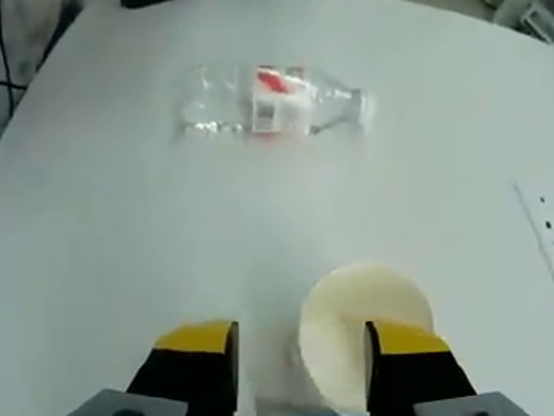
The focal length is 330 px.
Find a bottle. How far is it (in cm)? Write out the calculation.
Pixel: (225, 98)
Endpoints: (274, 135), (277, 67)
Size in pixels = sqrt((277 - 274)^2 + (135 - 67)^2) = 68 px
Real size ≈ 5.9 cm
Depth = focal length * real size / size in pixels = 330 * 5.9 / 68 = 28.6 cm
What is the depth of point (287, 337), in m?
0.198
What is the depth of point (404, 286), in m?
0.149
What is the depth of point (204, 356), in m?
0.079
